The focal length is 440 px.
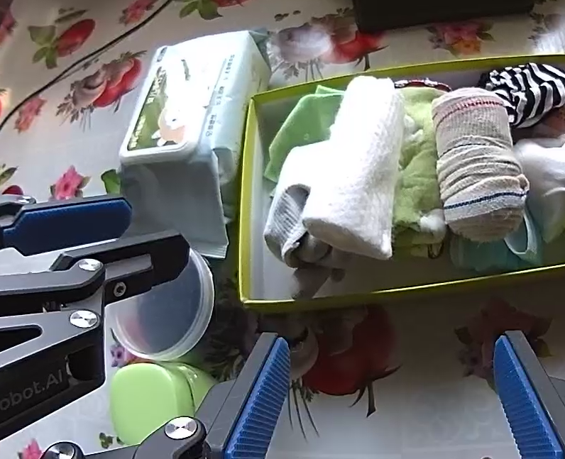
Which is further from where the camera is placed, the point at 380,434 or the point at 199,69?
the point at 199,69

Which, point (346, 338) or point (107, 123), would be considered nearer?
point (346, 338)

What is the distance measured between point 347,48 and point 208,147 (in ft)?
0.536

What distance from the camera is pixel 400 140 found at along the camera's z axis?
0.780ft

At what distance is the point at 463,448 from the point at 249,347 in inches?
5.72

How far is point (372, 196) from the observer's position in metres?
0.215

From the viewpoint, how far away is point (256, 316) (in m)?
0.281

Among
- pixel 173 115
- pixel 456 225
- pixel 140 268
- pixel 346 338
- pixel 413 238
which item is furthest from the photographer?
pixel 173 115

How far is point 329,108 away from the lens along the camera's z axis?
269 mm

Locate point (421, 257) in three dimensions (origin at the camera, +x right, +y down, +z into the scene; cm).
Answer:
(8.3, 1.7, 25.0)

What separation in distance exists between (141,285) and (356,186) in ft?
0.378

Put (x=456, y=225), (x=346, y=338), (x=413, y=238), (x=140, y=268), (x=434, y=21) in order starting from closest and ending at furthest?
1. (x=140, y=268)
2. (x=456, y=225)
3. (x=413, y=238)
4. (x=346, y=338)
5. (x=434, y=21)

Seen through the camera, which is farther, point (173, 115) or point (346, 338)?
point (173, 115)

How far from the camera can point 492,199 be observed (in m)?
0.192

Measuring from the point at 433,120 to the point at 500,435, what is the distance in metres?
0.185

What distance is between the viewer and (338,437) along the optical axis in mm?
236

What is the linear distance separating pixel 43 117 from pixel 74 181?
0.449 ft

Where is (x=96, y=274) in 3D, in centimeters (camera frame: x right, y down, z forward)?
(-5.4, 1.2, 11.7)

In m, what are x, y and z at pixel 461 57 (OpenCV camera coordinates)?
(0.138, -0.141, 0.310)

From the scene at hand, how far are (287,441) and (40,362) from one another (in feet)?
0.654

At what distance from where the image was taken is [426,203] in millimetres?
227

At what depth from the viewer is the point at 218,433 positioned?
0.265 feet

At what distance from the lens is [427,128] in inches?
9.58
